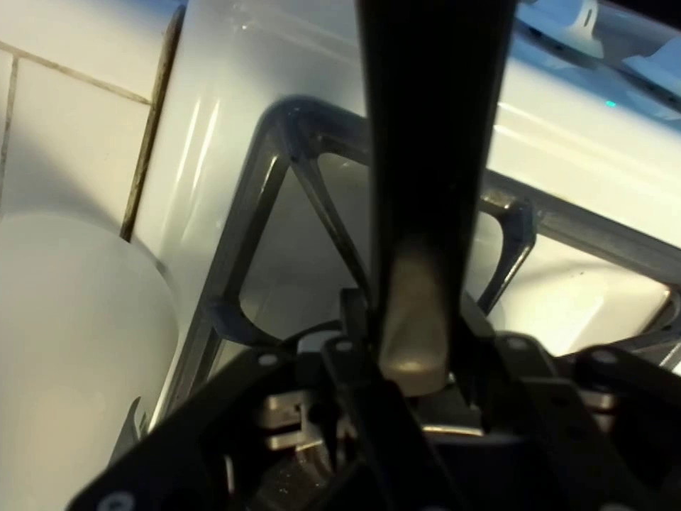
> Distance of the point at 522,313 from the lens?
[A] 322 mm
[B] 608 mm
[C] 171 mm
A
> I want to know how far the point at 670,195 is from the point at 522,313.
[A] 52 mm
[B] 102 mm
B
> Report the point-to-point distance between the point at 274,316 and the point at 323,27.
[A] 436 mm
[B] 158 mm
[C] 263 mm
B
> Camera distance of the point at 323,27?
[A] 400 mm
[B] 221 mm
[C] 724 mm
B
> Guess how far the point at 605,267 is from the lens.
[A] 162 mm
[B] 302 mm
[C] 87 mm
B
